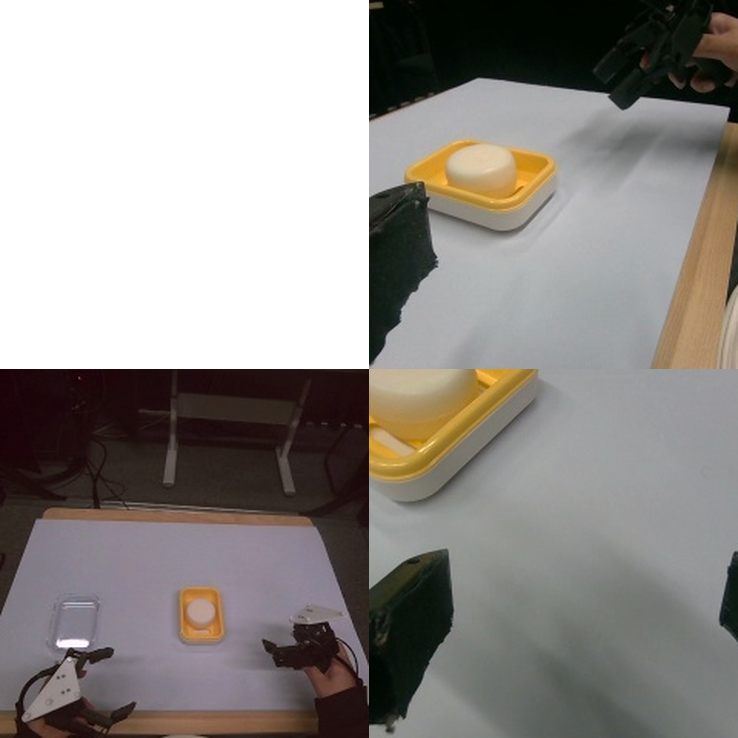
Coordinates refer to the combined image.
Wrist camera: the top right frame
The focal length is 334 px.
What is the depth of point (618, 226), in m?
0.29
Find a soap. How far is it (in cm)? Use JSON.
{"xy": [482, 166], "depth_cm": 29.3}
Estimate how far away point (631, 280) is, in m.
0.24
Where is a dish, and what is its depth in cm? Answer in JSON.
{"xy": [491, 208], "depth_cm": 26.9}
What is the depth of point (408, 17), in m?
1.77
